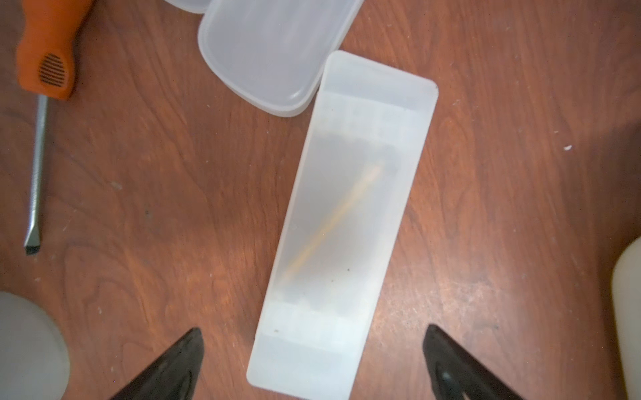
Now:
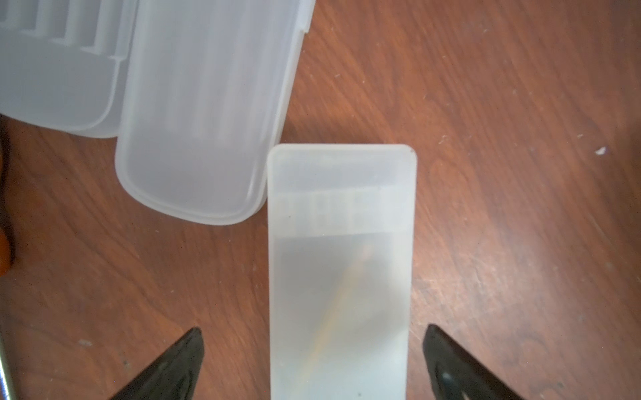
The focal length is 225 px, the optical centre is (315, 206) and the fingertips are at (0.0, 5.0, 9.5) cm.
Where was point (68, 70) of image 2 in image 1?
out of view
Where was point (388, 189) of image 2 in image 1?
[411, 113]
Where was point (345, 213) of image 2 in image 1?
[373, 123]
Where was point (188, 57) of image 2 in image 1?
out of view
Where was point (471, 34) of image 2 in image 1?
[497, 27]
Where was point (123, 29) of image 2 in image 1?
out of view
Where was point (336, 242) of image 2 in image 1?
[359, 147]
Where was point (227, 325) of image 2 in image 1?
[246, 204]
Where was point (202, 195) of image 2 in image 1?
[262, 82]
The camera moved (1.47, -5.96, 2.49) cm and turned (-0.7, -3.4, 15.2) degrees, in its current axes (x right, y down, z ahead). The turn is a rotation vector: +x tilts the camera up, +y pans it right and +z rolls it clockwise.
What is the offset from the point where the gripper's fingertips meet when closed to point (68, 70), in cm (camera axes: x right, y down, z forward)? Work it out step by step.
Same point in image 1: out of view, so can't triangulate
Depth by eye ≈ 11.6 cm
Right of the camera ≈ -12.8 cm
Down from the camera ≈ -6.6 cm
Offset = (right, down, depth) - fingertips = (-12.8, -6.6, 11.6) - (0.0, 5.0, 9.5) = (-12.8, -11.6, 2.1) cm
Between the fingers? no
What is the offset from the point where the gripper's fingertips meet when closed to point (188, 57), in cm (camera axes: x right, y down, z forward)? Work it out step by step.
Same point in image 1: out of view, so can't triangulate
Depth by eye ≈ 11.7 cm
Right of the camera ≈ -6.6 cm
Down from the camera ≈ -7.3 cm
Offset = (right, down, depth) - fingertips = (-6.6, -7.3, 11.7) - (0.0, 5.0, 9.5) = (-6.6, -12.3, 2.2) cm
Between the fingers? no
